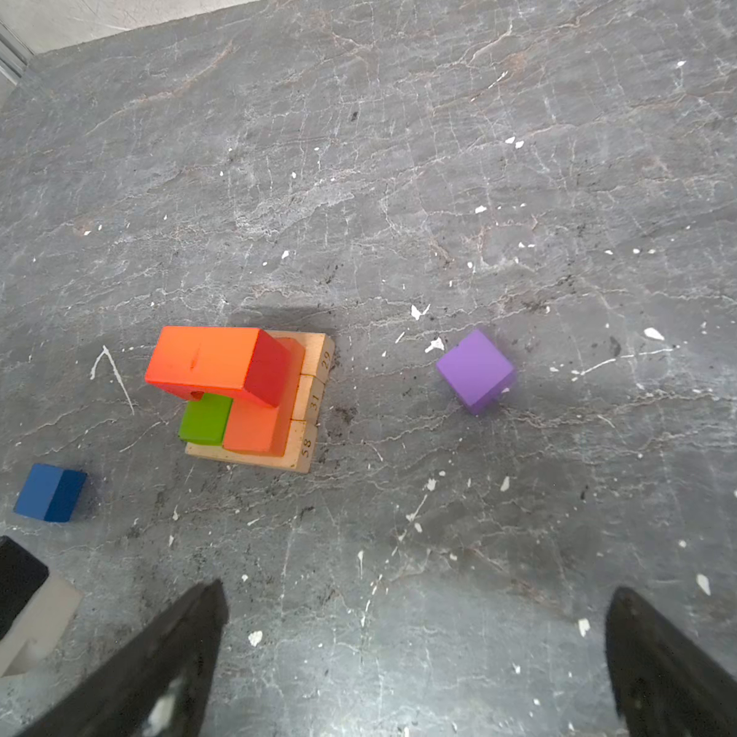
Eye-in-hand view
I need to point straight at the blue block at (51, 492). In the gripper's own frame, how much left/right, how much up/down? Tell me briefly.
Go 221 mm to the left and 90 mm down.

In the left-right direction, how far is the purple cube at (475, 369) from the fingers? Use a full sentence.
The side offset from the fingertips to the purple cube at (475, 369) works out to 33 mm to the right.

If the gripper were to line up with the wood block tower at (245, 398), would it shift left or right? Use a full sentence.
Horizontally, the wood block tower at (245, 398) is offset from the gripper to the left.

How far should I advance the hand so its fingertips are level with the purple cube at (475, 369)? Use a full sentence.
Only counting the approach direction, the purple cube at (475, 369) is forward of the fingertip plane by 123 mm.

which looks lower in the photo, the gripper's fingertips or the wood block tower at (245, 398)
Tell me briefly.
In the photo, the gripper's fingertips appear lower than the wood block tower at (245, 398).

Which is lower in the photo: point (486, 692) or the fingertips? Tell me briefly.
Point (486, 692) is lower in the photo.

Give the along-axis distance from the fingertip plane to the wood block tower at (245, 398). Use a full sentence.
Only counting the approach direction, the wood block tower at (245, 398) is forward of the fingertip plane by 111 mm.

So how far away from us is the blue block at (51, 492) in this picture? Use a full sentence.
The blue block at (51, 492) lies at roughly 254 mm from the camera.

